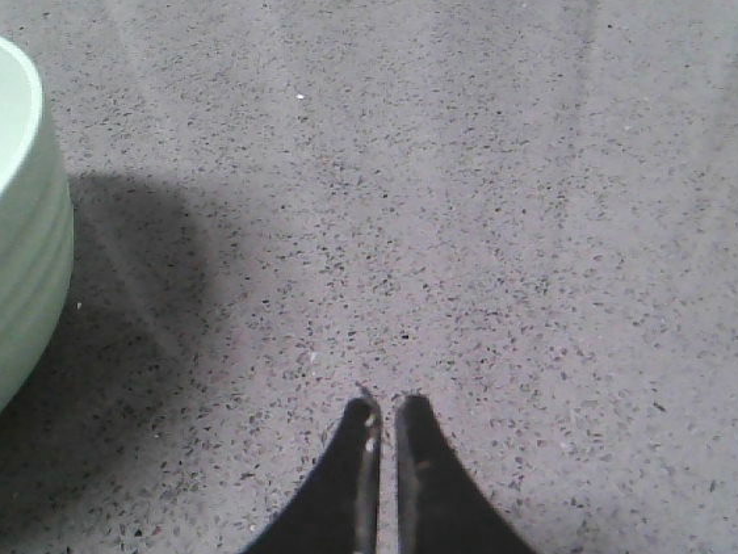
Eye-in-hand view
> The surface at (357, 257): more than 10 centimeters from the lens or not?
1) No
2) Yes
2
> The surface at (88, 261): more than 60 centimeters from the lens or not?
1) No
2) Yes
1
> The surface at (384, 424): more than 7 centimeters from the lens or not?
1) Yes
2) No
1
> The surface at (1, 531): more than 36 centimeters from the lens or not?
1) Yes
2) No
2
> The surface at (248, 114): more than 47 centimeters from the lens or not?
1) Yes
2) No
2
